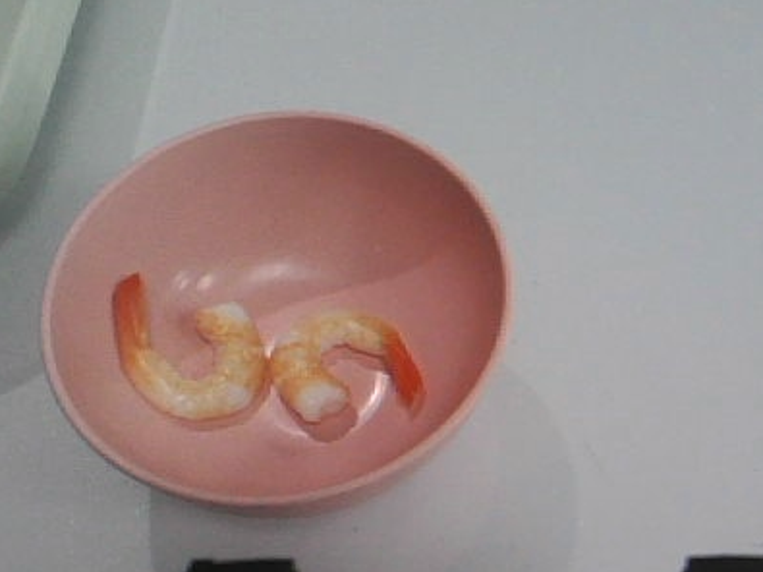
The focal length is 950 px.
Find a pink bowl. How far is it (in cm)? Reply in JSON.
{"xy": [288, 215], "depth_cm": 32.6}
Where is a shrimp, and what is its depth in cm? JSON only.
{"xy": [215, 395], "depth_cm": 30.8}
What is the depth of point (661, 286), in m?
0.350
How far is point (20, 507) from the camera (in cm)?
30.8
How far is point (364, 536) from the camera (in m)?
0.304
